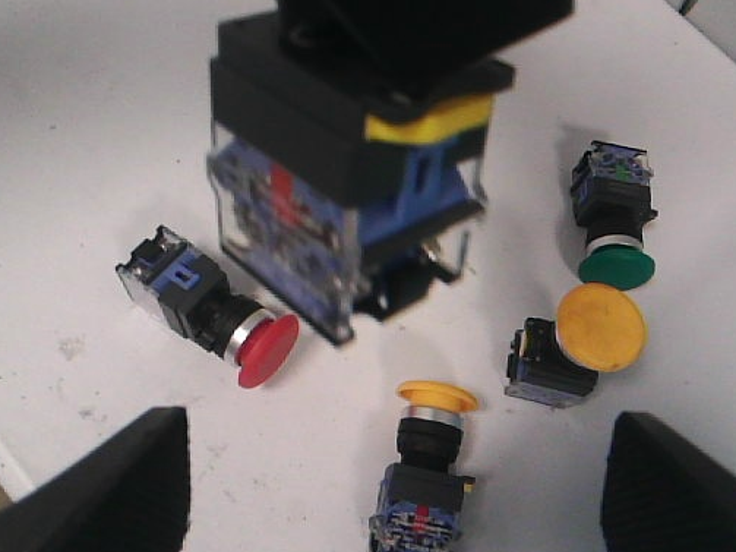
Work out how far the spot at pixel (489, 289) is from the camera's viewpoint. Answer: 38.7 cm
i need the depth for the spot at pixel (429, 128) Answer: 12.7 cm
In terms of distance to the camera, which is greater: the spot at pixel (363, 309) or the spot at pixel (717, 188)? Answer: the spot at pixel (717, 188)
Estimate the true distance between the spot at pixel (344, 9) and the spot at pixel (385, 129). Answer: 2.3 cm
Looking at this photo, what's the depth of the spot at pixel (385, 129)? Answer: 12.3 cm
